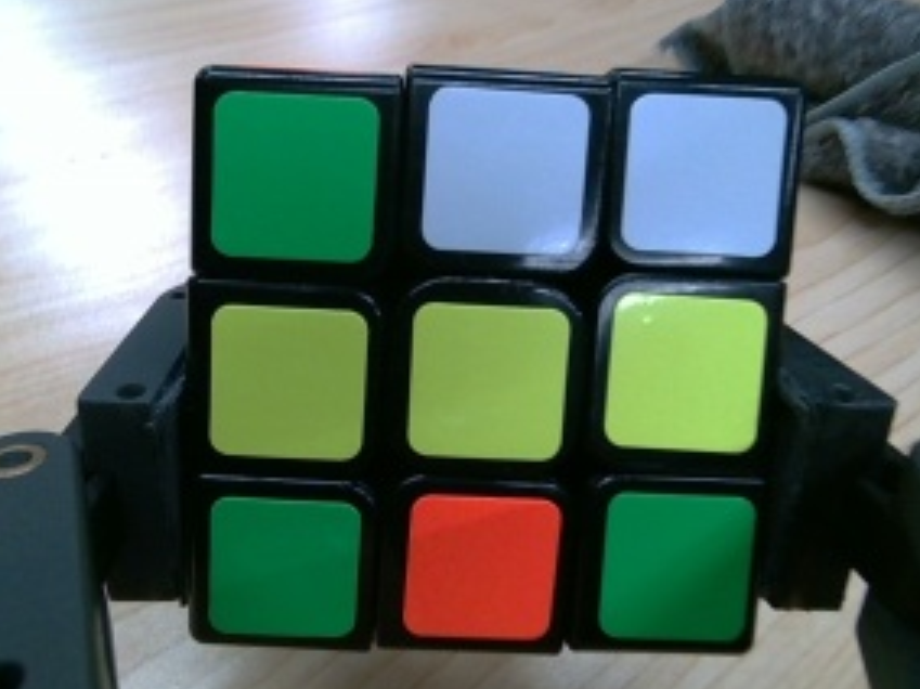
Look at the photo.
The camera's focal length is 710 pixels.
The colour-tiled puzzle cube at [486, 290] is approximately 6.0 cm in width.
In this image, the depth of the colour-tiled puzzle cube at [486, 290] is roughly 7.3 cm.
